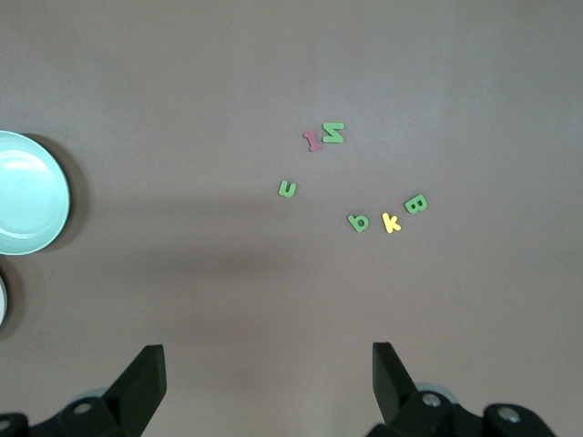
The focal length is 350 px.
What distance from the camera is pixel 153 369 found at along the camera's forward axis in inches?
5.35

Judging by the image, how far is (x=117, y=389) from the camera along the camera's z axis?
115mm

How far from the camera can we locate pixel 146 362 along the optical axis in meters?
0.133

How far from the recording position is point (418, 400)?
0.105 meters

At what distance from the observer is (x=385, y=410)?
12.9cm

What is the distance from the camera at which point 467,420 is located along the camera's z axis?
0.102m

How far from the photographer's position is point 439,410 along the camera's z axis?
9.9cm

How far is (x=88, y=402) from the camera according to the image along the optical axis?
10.4cm

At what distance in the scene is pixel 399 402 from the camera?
11.3 centimetres

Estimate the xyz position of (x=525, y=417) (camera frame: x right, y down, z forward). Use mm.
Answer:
(63, 53, 94)
